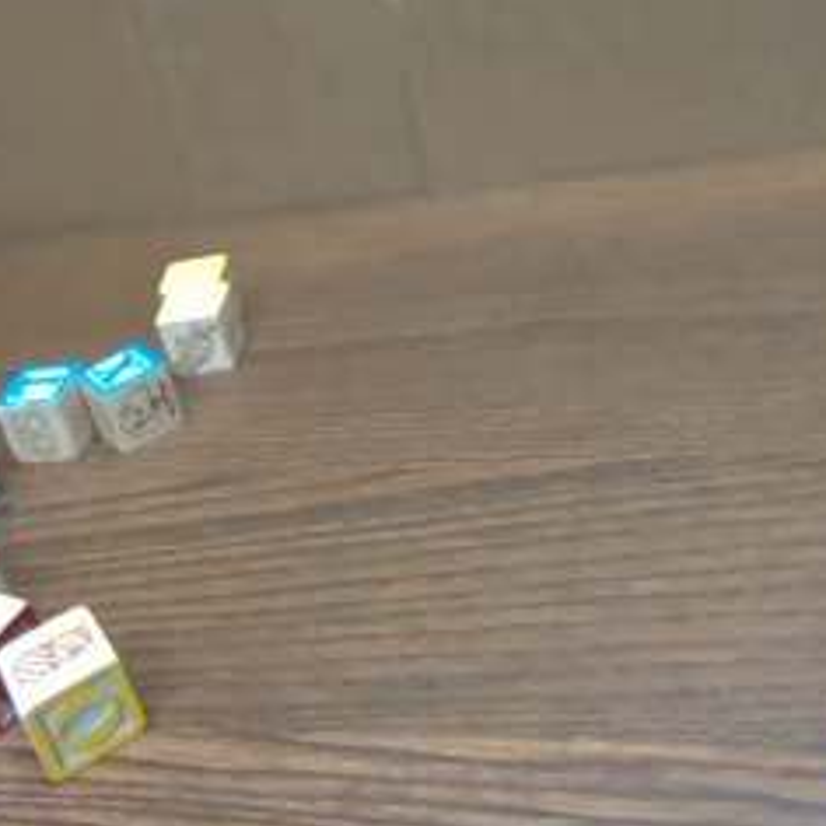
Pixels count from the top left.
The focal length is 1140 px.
the pale block at (127, 379), width
35 mm.
